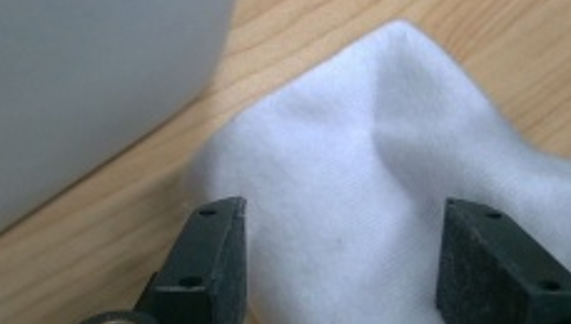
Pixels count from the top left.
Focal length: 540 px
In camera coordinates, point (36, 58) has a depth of 9.3 cm.
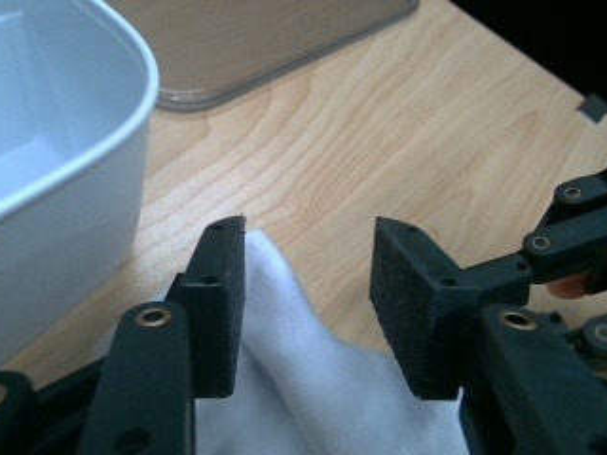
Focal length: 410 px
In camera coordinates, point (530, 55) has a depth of 44.8 cm.
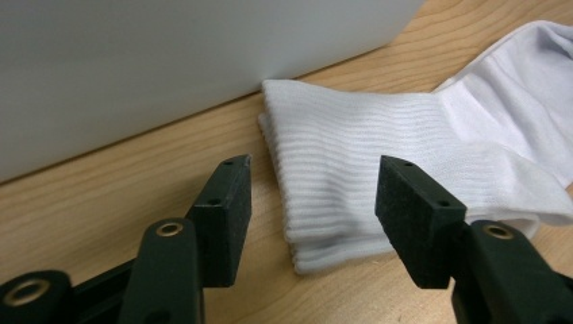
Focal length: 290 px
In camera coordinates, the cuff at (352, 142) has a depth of 12.7 cm.
